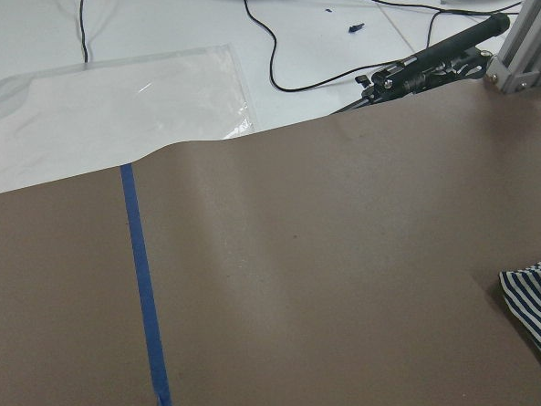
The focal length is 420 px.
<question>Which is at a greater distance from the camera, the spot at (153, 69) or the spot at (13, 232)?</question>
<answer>spot at (153, 69)</answer>
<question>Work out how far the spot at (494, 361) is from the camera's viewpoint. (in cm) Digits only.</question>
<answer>28.7</answer>
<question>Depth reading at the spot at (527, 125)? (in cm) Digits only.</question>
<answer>40.1</answer>
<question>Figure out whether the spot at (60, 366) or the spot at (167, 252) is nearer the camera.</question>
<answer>spot at (60, 366)</answer>
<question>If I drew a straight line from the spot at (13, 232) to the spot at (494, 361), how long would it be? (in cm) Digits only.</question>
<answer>37.7</answer>
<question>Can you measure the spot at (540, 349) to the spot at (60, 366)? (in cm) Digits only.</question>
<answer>32.9</answer>
